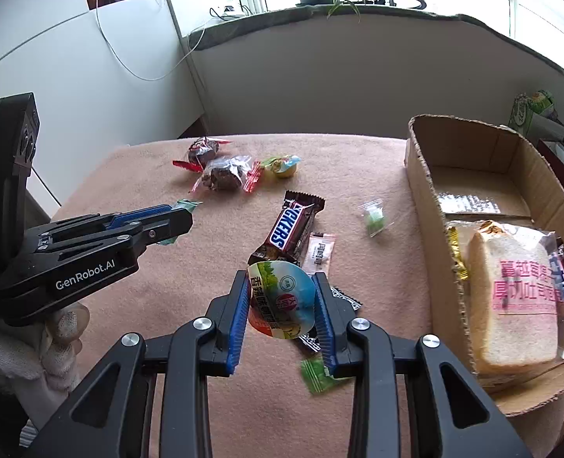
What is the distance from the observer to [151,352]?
0.215 feet

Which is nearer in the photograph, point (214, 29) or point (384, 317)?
point (384, 317)

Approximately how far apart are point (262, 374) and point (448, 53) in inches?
31.17

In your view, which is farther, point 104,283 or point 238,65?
point 238,65

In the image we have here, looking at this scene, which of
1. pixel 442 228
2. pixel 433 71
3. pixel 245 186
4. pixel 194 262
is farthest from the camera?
pixel 433 71

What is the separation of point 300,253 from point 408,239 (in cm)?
9.5

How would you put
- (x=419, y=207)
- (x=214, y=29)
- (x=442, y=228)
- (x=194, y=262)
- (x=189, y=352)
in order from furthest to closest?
(x=214, y=29) → (x=194, y=262) → (x=419, y=207) → (x=442, y=228) → (x=189, y=352)

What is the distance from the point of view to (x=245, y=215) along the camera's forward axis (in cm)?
24.1

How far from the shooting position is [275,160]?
0.259 m

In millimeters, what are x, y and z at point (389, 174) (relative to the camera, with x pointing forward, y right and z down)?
(241, 118, -59)

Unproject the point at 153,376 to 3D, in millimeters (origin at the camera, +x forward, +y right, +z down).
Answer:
(63, -44, 52)

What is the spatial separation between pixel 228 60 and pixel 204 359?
2.662 feet

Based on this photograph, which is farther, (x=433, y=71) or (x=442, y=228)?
(x=433, y=71)

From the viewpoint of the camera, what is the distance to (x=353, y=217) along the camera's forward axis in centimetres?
21.5

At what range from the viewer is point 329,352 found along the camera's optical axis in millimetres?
73

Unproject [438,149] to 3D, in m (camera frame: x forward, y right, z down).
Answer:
(0.216, 0.175, -0.086)

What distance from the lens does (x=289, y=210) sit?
0.208 metres

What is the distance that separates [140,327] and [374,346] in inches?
7.62

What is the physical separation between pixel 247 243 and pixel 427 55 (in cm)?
68.8

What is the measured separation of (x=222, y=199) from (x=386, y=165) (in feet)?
0.627

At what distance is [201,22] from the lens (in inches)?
24.29

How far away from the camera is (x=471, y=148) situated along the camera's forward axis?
0.660 feet

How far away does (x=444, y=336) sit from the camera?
0.350 feet
